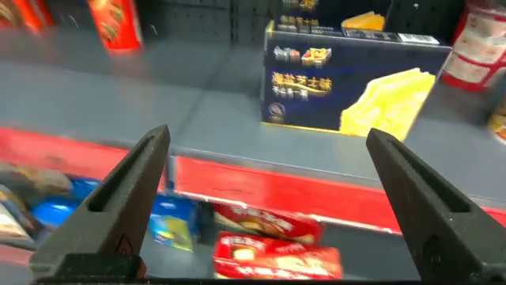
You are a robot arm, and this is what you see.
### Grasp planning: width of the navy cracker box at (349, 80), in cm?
about 10.6cm

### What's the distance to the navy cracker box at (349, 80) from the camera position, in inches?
about 9.6in

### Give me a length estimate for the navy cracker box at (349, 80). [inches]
about 6.2in

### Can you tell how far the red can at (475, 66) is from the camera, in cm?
about 35.5cm

